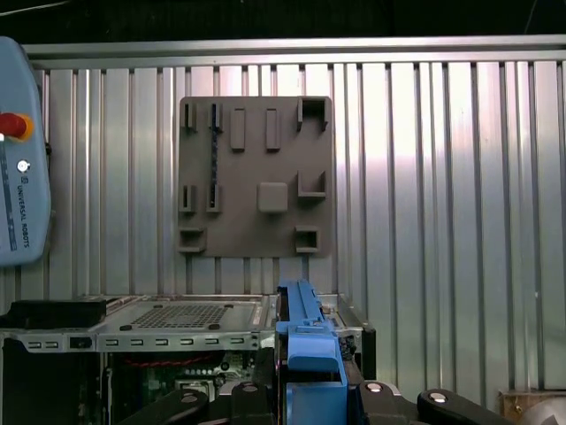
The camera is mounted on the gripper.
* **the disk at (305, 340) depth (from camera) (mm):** 127
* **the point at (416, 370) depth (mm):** 472
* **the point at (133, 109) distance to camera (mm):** 482
